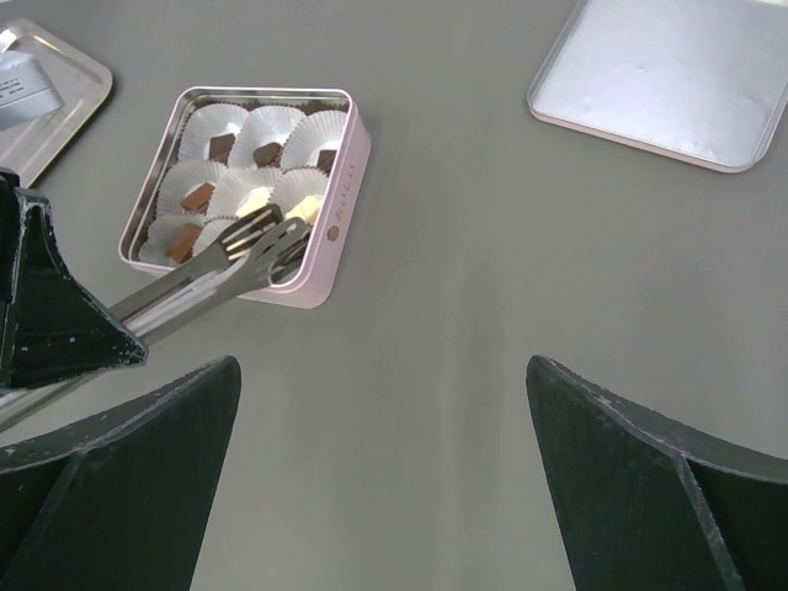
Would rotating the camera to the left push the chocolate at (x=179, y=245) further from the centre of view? No
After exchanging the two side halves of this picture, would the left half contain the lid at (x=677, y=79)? Yes
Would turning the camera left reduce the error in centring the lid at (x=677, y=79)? No
